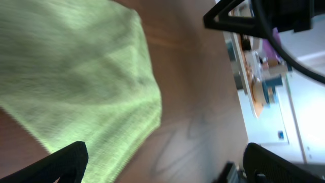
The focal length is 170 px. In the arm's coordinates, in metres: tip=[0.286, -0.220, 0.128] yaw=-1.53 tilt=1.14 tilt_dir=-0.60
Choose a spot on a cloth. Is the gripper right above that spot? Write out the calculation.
Cloth: pixel (76, 76)
Spot straight below the gripper: (58, 150)
Gap right in the image ≈ 0.002 m
Gap up in the image ≈ 0.087 m
Image right, in the arm's axes = (cos(yaw), sin(yaw)) = (cos(-1.53), sin(-1.53)) = (0.041, -0.999)
Image up, in the arm's axes = (-sin(yaw), cos(yaw)) = (0.999, 0.041)
Move = gap right × image right + gap up × image up = 0.002 × (0.041, -0.999) + 0.087 × (0.999, 0.041) = (0.087, 0.002) m
Goal = tip + move = (0.286, -0.220) + (0.087, 0.002) = (0.373, -0.218) m
Distance to move = √(0.087² + 0.002²) = 0.087 m
Lined up (within 0.02 m)? 0.087 ≥ 0.02, so no
